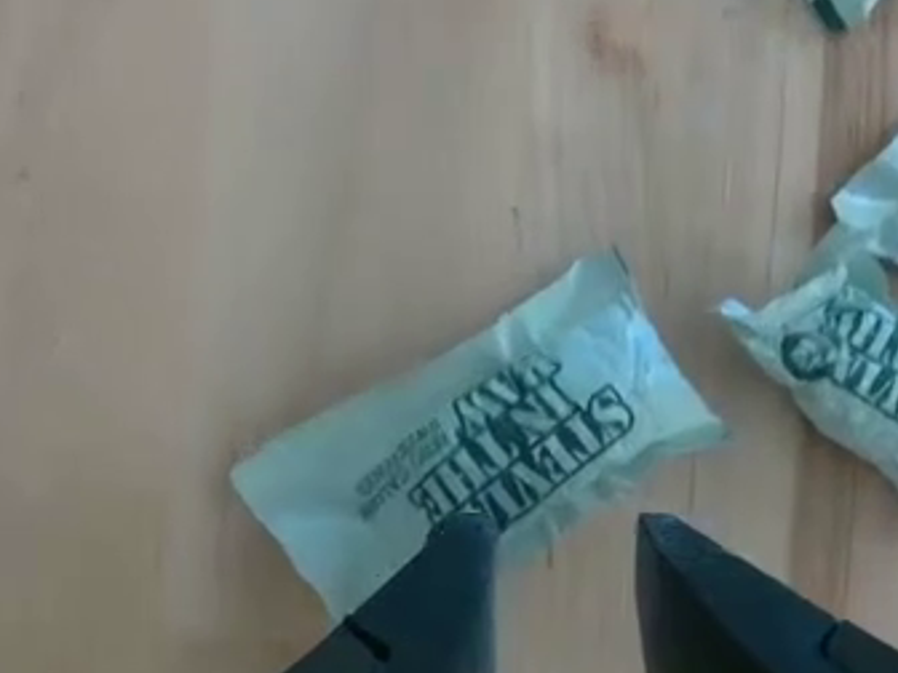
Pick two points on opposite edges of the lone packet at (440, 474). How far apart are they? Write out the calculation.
Real size ≈ 5.7 cm
Opposite edges: (292, 561), (663, 344)
Apparent size = sqrt((663 - 292)^2 + (561 - 344)^2) = 430 px
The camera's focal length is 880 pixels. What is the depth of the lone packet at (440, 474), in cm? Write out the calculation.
Depth = focal length * real size / apparent size = 880 * 5.7 / 430 = 11.7 cm
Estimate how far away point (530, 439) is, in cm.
11.4
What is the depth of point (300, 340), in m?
0.118
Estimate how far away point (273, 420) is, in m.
0.117
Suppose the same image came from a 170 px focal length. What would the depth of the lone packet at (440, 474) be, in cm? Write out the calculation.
Depth = focal length * real size / apparent size = 170 * 5.7 / 430 = 2.3 cm
